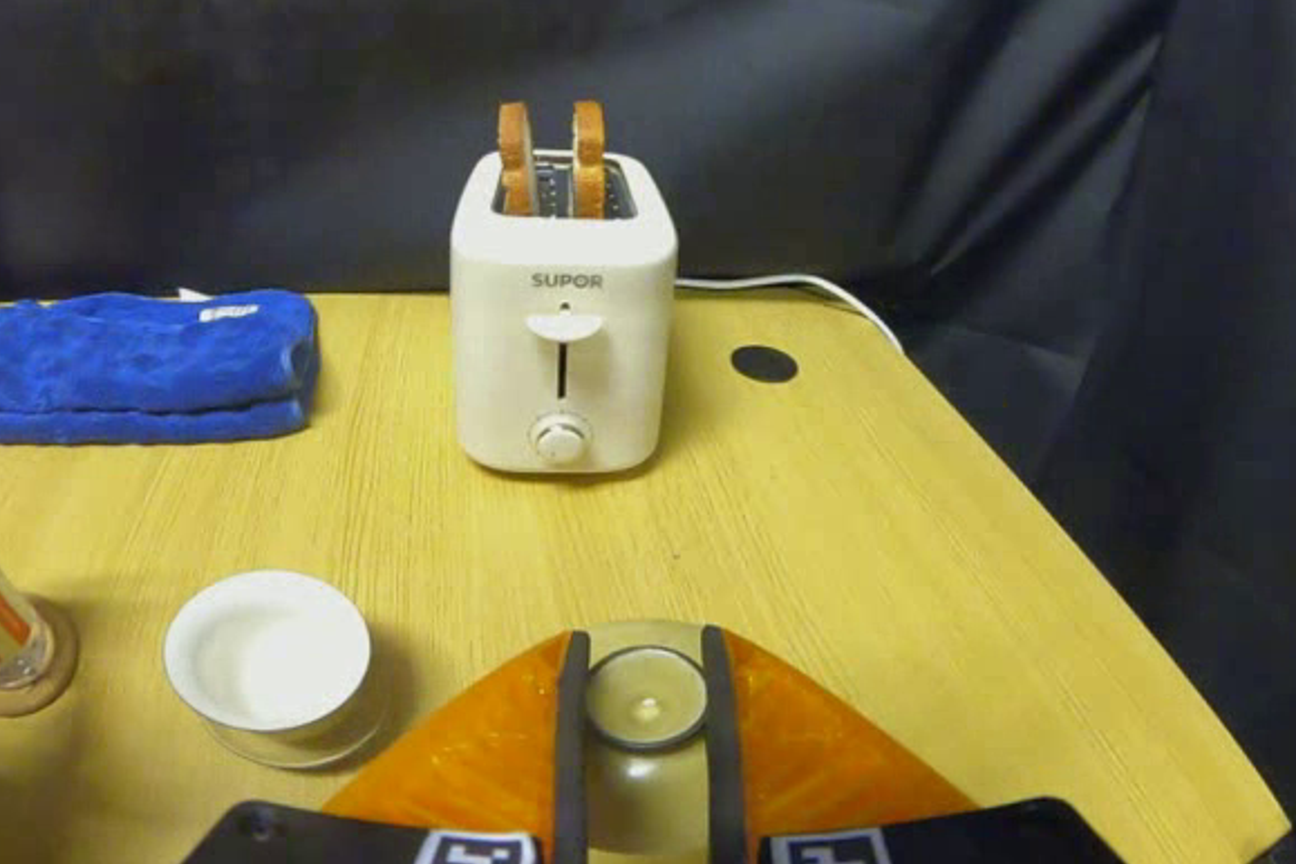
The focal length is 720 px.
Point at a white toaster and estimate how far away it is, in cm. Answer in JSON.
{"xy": [560, 280], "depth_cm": 36.3}
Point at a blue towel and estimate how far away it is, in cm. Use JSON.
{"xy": [81, 370], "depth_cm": 41.7}
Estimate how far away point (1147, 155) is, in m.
0.58
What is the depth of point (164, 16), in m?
0.44
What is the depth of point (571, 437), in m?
0.40
